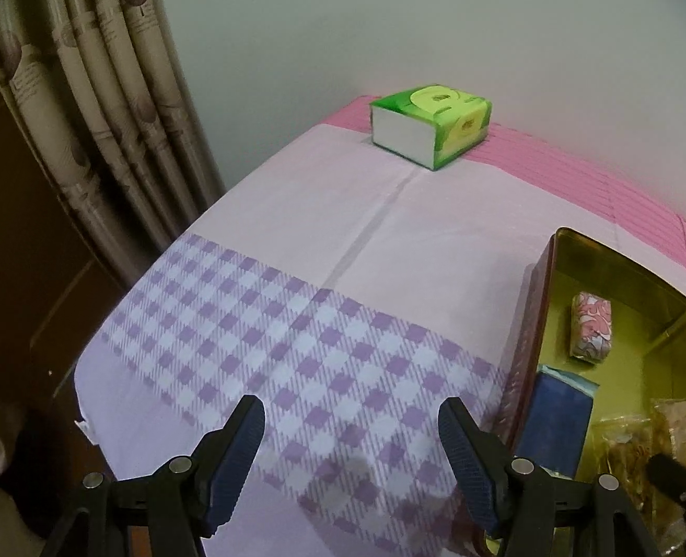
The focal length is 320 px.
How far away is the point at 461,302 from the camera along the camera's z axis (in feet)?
0.741

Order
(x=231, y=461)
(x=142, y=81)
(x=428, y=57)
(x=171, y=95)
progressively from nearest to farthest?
(x=231, y=461)
(x=428, y=57)
(x=142, y=81)
(x=171, y=95)

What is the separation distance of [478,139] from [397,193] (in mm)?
166

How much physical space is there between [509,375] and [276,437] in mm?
157

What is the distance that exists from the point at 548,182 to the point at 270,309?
0.352m

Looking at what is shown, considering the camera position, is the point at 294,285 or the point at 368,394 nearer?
the point at 368,394

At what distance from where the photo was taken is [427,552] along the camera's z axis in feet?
0.407

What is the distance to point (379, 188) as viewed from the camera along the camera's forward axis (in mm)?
319

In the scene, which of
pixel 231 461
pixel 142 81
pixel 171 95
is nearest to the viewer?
pixel 231 461

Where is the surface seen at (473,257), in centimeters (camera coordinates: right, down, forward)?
(10.8, -1.9, 25.3)

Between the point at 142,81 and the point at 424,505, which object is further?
the point at 142,81

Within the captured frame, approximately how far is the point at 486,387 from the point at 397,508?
0.311 ft

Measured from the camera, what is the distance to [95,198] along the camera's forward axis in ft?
1.994

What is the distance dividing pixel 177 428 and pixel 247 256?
6.07 inches

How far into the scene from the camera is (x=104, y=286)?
0.808 m

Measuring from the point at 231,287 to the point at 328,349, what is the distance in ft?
0.331

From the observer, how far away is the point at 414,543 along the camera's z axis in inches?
5.04

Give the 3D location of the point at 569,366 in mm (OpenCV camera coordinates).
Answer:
(166, 59, 186)

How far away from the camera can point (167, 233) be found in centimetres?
84.8

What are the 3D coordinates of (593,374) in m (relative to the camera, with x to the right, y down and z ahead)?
(0.188, 0.066, 0.179)

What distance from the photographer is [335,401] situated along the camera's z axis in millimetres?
187

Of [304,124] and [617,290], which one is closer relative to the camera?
[617,290]

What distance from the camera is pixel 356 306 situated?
0.756ft
